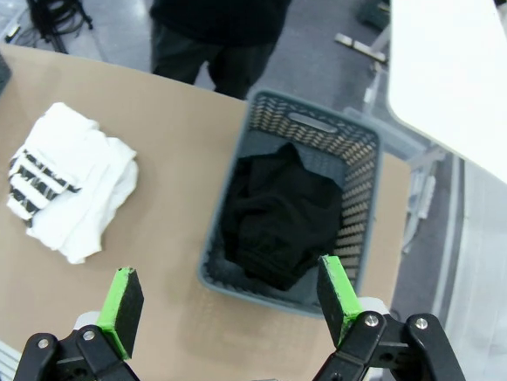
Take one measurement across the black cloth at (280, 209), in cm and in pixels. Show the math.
Actual span ≈ 17.3 cm
Edge pixels: (234, 262), (313, 173)
Span in the image = √((313 − 234)² + (262 − 173)²) = 119 px
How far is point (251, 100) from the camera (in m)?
0.46
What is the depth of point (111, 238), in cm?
49.9
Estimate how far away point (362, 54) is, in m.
1.77
